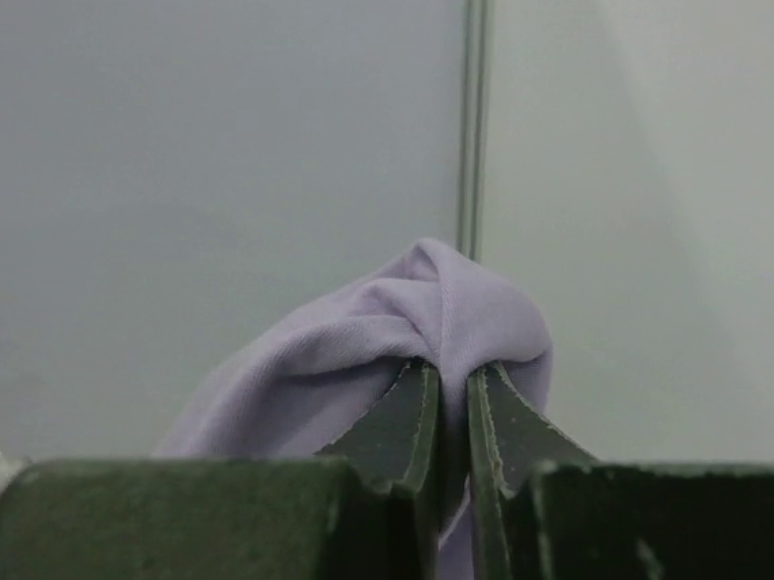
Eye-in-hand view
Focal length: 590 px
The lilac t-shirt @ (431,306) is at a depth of 129 millimetres.
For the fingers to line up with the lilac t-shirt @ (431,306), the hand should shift 5 millimetres left.
